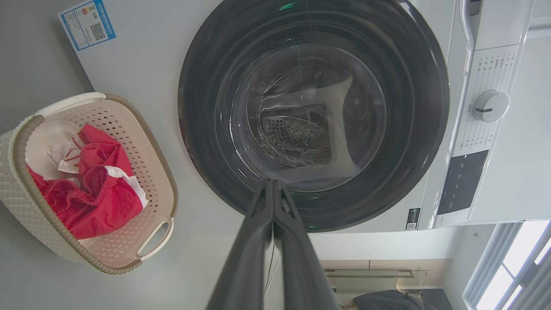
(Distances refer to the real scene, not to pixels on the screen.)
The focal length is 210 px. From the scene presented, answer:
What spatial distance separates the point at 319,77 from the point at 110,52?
0.393 meters

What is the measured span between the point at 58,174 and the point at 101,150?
71 millimetres

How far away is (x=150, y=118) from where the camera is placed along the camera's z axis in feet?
1.404

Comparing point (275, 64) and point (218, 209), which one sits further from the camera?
point (218, 209)

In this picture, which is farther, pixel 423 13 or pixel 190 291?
pixel 190 291

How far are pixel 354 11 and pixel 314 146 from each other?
0.246 metres

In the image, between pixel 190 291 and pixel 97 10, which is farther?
pixel 190 291

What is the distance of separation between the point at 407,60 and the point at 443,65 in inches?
1.99

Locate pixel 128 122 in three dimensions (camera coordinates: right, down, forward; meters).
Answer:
(-0.283, -0.066, 0.396)

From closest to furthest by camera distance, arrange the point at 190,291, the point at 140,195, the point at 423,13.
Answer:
1. the point at 423,13
2. the point at 140,195
3. the point at 190,291

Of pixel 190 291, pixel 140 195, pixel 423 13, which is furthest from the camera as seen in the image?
pixel 190 291

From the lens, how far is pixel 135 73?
15.28 inches

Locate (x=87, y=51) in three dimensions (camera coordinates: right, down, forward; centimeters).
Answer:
(-36.1, -20.3, 38.0)

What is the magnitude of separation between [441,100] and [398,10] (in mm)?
154

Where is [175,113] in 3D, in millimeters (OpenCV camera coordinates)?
(-201, -85, 416)

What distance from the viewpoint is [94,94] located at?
0.299 m

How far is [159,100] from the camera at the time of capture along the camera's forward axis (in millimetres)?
406

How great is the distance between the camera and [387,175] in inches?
15.36

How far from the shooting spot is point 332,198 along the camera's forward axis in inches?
16.98

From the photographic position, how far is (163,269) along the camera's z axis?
23.44 inches

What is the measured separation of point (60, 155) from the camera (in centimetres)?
34.3

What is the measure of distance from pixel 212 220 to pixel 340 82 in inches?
17.58

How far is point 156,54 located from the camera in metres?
0.366
